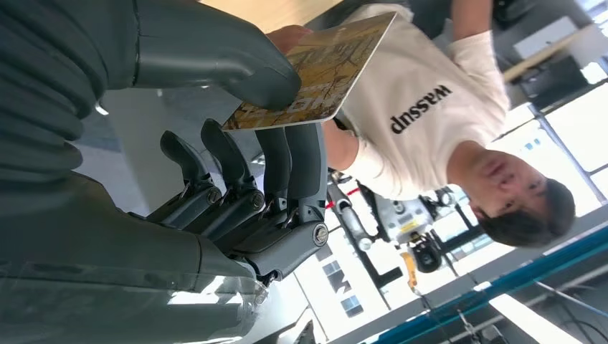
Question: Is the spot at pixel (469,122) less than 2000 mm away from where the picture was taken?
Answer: Yes

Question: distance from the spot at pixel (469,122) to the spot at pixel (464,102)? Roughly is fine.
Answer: About 49 mm, straight-line.

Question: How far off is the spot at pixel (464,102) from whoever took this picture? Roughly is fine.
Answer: I'd estimate 753 mm.

